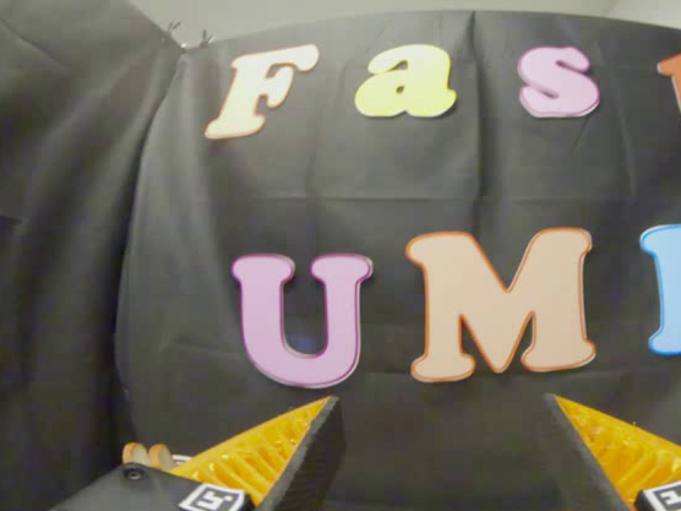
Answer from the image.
What's the range from the camera to the spot at pixel 353,235?

30.8 inches

Given 10 inches, is the spot at pixel 359,201 nearer the camera than that? Answer yes or no.

no

What is the depth value of the spot at pixel 366,343?

28.9 inches

Is the spot at pixel 550,17 nearer the camera than the spot at pixel 527,484 is? Answer yes or no.

no

Where along the depth axis is the spot at pixel 453,211, counting from the camera?

28.6 inches

